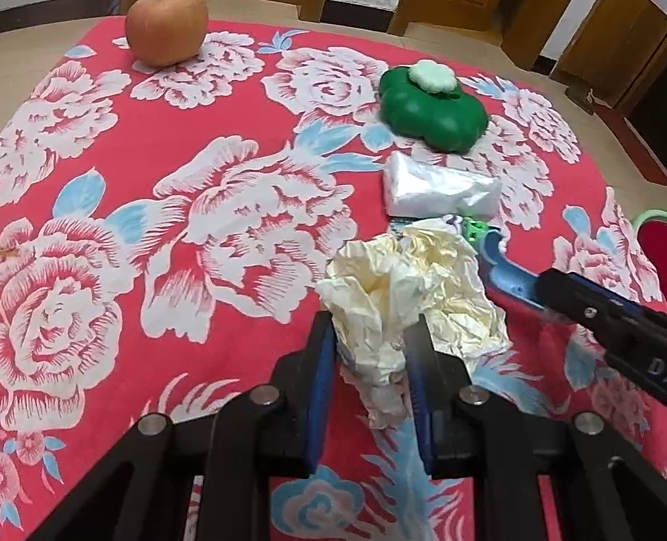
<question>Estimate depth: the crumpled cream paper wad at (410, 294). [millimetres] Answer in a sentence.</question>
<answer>The crumpled cream paper wad at (410, 294) lies at roughly 99 millimetres from the camera.</answer>
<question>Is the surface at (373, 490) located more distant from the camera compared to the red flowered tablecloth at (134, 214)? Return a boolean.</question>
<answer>False</answer>
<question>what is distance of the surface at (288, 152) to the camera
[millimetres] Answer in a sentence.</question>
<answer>Along the camera's viewing axis, the surface at (288, 152) is 232 millimetres out.</answer>
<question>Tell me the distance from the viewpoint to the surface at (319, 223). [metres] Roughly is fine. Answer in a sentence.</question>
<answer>From the viewpoint of this photo, the surface at (319, 223) is 0.21 metres away.</answer>
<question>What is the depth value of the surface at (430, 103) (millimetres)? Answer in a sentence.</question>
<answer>From the viewpoint of this photo, the surface at (430, 103) is 254 millimetres away.</answer>
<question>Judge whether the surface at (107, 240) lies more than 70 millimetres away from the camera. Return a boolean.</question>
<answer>True</answer>
